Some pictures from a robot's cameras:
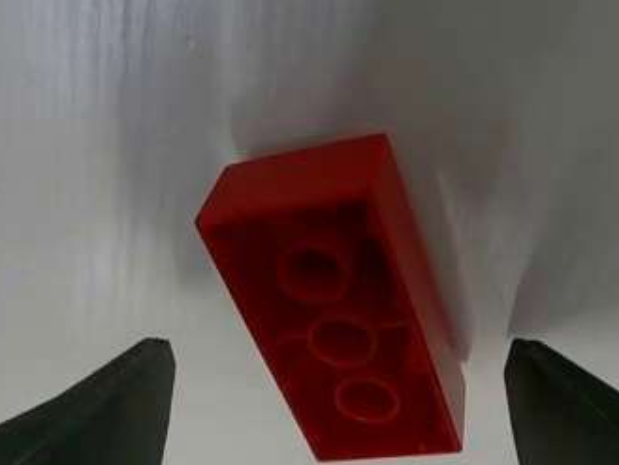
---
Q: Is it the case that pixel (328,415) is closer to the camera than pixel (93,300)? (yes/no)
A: yes
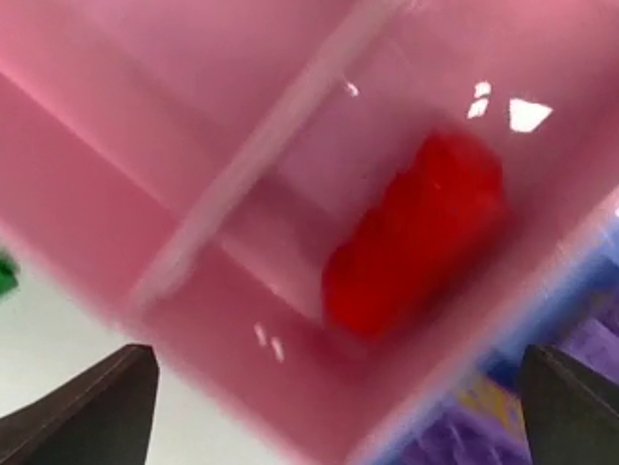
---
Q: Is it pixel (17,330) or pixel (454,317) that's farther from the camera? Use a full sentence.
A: Of pixel (17,330) and pixel (454,317), the more distant from the viewpoint is pixel (17,330).
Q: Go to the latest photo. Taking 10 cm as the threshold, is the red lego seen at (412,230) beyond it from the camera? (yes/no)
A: yes
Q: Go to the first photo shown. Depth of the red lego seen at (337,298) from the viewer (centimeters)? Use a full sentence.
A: The distance from the camera to the red lego seen at (337,298) is 13.1 cm.
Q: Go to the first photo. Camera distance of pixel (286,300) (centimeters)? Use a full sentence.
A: The camera is separated from pixel (286,300) by 13.5 cm.
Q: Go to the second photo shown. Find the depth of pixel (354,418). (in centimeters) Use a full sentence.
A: Relative to the camera, pixel (354,418) sits at a depth of 21.9 cm.
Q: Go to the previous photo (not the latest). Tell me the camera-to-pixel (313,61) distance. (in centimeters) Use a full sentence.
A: Pixel (313,61) lies at roughly 12.7 cm from the camera.
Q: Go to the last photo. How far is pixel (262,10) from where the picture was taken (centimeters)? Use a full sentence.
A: The range from the camera to pixel (262,10) is 23.8 cm.
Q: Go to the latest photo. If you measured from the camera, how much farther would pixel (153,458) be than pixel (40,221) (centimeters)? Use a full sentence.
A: Subtracting the depth of pixel (40,221) from that of pixel (153,458) gives 8.6 cm.
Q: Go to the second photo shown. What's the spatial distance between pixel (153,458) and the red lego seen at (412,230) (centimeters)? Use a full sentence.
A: Measured point to point, pixel (153,458) and the red lego seen at (412,230) are 15.0 cm apart.
